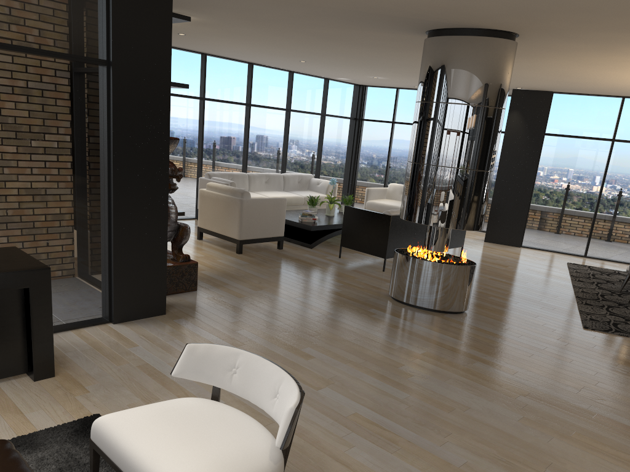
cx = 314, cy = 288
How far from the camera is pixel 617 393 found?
416 centimetres

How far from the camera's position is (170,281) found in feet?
17.5

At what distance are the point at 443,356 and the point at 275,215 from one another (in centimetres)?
384

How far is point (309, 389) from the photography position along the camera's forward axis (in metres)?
3.72

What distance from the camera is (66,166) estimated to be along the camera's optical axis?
4.01m

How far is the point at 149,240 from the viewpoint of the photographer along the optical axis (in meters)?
4.54

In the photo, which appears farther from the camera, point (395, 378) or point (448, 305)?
point (448, 305)

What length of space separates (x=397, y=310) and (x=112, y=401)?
125 inches

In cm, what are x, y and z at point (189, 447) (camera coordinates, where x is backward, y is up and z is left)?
(-215, -63, 50)

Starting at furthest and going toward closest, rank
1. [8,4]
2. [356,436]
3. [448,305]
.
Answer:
[448,305], [8,4], [356,436]

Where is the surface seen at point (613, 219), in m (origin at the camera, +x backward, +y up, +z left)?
(-9.44, 1.19, -5.18)

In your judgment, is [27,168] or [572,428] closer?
[572,428]

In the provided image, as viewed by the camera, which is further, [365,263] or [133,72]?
[365,263]

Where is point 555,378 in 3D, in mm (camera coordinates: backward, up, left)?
(-4330, -721, -1915)

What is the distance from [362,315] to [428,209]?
1.26 m

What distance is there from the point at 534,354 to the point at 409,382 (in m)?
1.48

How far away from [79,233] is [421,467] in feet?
10.0

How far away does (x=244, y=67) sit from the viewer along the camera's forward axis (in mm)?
9545

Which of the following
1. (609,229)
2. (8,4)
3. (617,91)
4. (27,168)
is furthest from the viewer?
(609,229)

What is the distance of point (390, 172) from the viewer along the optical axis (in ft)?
39.2

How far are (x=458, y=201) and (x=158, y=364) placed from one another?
10.6 ft

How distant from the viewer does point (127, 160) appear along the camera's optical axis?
422cm

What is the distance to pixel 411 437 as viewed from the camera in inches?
128
